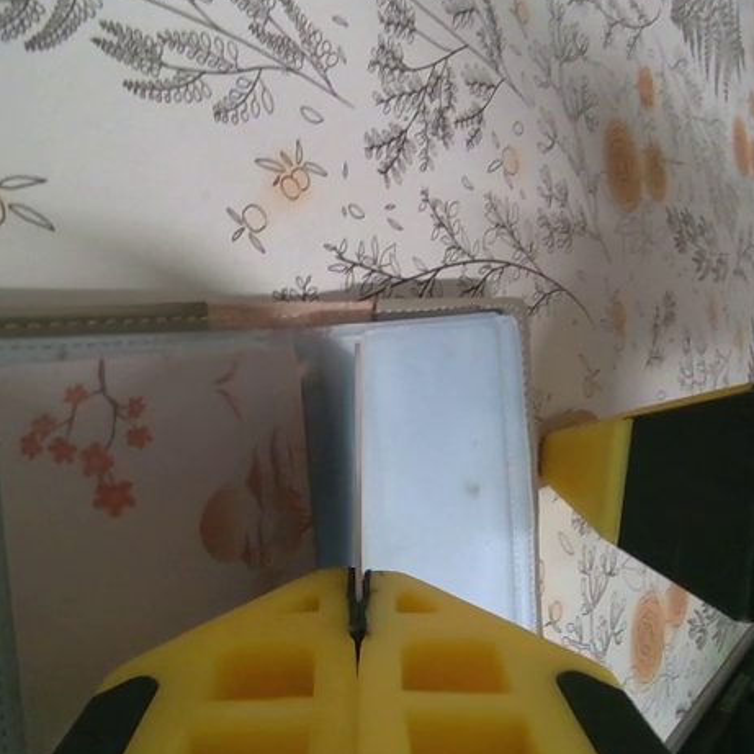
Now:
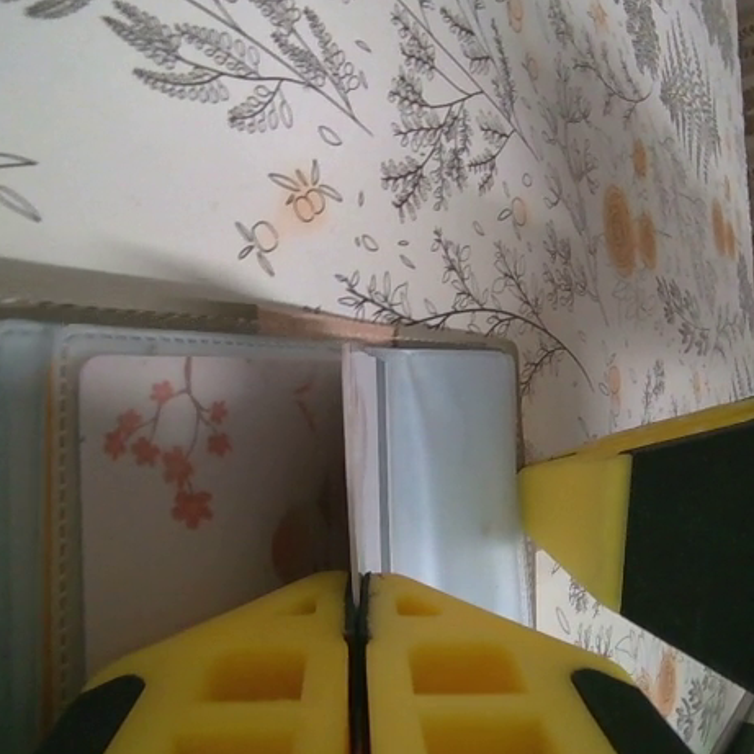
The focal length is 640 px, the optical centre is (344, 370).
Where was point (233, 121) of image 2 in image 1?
[217, 116]
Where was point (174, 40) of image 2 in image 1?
[157, 48]
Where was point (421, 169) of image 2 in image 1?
[405, 133]
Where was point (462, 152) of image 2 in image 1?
[447, 111]
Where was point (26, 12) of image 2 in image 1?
[25, 46]
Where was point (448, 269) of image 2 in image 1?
[437, 226]
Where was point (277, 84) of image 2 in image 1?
[257, 73]
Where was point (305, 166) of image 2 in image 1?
[288, 147]
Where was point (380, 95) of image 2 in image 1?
[359, 67]
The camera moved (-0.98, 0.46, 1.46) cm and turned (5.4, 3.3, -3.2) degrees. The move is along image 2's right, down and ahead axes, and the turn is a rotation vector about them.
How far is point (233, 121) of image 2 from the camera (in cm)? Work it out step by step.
Same point in image 1: (217, 116)
Lens distortion: small
With the camera's turn undone = (217, 116) rotated by (-5.4, -3.3, 3.2) degrees = (196, 173)
Disparity in y = 173 − 121 = 52 px
Pixels from centre = 173 − 370 = -197 px
Depth = (focal length × move down − pixels from centre × move ahead) ÷ disparity = (640 × 0.46 − (-197) × 1.46) ÷ 52 = (294.4 − (-287.62)) ÷ 52 = 582.02 ÷ 52 = 11.2 cm
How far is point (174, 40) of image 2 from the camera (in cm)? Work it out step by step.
Same point in image 1: (157, 48)
Lens distortion: small
With the camera's turn undone = (157, 48) rotated by (-5.4, -3.3, 3.2) degrees = (141, 105)
Disparity in y = 105 − 40 = 65 px
Pixels from centre = 105 − 370 = -265 px
Depth = (focal length × move down − pixels from centre × move ahead) ÷ disparity = (640 × 0.46 − (-265) × 1.46) ÷ 65 = (294.4 − (-386.9)) ÷ 65 = 681.3 ÷ 65 = 10.5 cm
